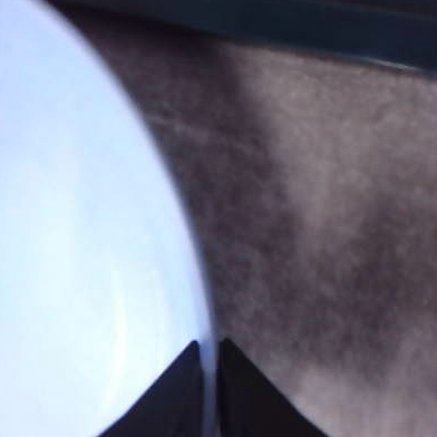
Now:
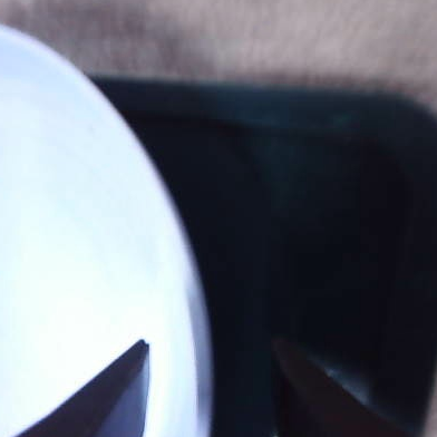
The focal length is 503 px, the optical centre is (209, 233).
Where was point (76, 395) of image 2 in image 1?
on the gripper
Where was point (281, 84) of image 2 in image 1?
out of view
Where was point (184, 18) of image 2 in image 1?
out of view
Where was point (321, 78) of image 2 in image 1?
out of view
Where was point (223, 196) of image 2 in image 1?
out of view
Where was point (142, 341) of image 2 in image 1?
on the gripper
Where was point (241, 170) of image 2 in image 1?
out of view
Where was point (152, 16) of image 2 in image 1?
out of view
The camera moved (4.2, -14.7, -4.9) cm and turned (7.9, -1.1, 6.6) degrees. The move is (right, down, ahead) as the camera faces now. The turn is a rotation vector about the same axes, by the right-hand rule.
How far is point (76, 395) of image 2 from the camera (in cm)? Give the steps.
Same point in image 1: it moves with the camera, so can't triangulate
Depth by eye ≈ 9.3 cm
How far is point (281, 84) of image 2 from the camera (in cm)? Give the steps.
Same point in image 1: out of view, so can't triangulate
Depth by eye ≈ 13.1 cm
